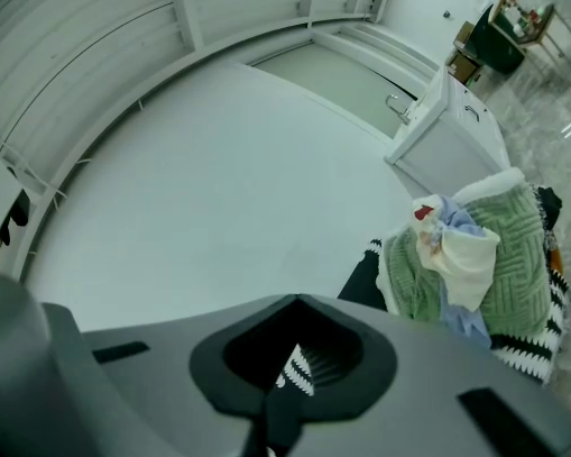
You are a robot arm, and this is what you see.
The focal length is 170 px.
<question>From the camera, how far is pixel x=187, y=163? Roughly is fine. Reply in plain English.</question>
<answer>85 cm or so.</answer>
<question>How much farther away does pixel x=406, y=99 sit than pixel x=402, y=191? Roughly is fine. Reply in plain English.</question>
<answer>My estimate is 47 cm.</answer>
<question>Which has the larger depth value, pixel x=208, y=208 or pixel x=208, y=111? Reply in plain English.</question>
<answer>It would be pixel x=208, y=111.</answer>
